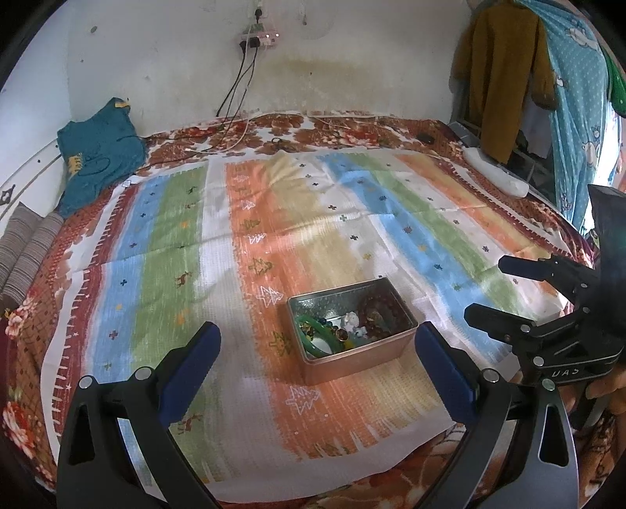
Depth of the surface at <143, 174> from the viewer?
Estimated at 637 mm.

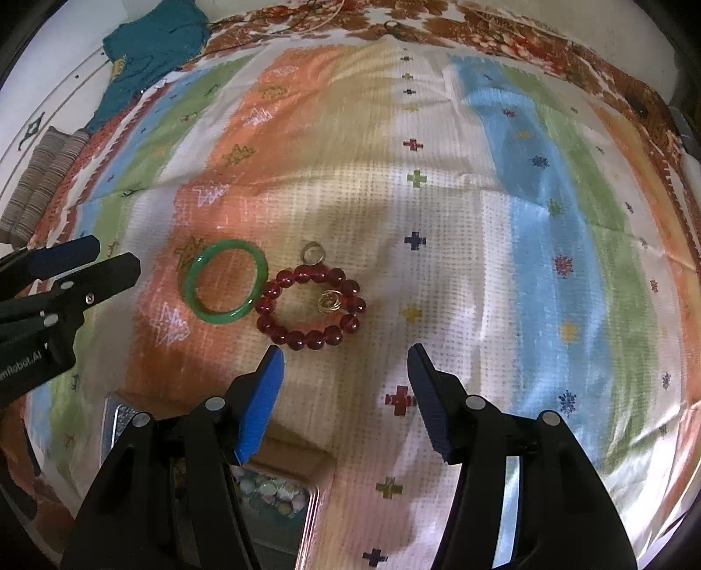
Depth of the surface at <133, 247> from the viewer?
Estimated at 212 mm.

